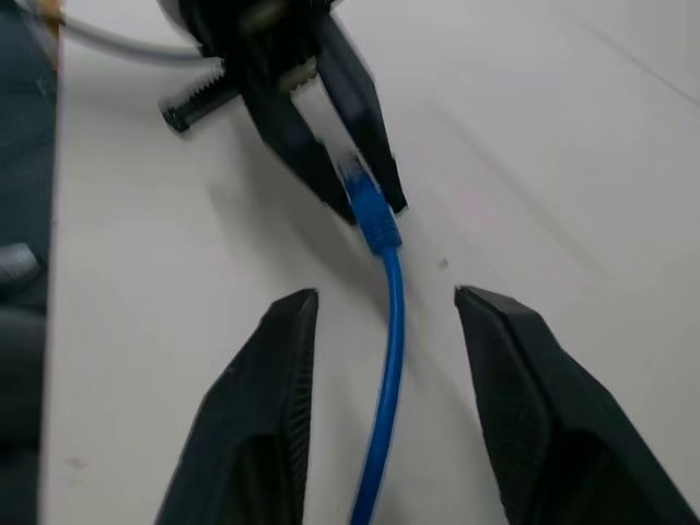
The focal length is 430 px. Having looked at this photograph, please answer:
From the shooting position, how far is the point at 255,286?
0.19 meters

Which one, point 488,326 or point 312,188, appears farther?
point 312,188

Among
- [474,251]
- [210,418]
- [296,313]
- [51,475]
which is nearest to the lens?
[210,418]

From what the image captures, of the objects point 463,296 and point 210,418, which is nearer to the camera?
point 210,418

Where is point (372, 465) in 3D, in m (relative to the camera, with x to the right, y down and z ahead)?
(0.006, 0.044, 0.094)

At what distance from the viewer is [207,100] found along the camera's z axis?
169mm

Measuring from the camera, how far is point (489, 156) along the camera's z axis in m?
0.24

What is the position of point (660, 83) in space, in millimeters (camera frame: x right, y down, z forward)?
(213, -120, 286)

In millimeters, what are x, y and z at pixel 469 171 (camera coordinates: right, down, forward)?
(67, -48, 229)

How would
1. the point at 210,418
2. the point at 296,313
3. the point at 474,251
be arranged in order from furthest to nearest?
the point at 474,251, the point at 296,313, the point at 210,418

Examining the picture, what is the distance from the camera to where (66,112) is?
0.763 ft

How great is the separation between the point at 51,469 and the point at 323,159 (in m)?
0.14

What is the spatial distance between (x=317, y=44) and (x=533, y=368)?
12.8 centimetres

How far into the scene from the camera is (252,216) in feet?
0.68

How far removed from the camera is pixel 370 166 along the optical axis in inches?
5.74

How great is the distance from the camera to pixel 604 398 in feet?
0.21

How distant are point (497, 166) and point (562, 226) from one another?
0.05 meters

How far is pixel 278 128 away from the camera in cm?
14.0

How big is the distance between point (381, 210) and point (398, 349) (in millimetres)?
45

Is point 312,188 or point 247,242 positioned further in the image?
point 247,242

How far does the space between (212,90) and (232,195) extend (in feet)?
0.19

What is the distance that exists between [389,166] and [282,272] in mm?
73

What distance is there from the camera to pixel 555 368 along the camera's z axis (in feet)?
0.22
